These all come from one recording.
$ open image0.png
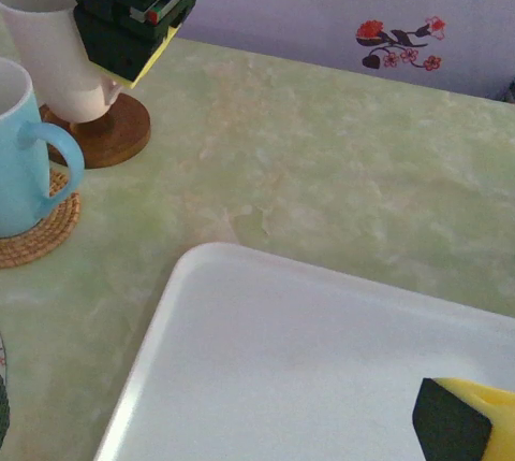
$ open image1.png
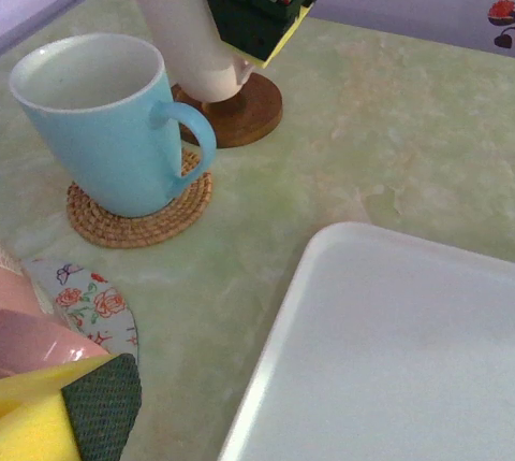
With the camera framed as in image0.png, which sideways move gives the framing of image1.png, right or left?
Left.
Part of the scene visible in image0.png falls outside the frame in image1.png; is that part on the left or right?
Right.
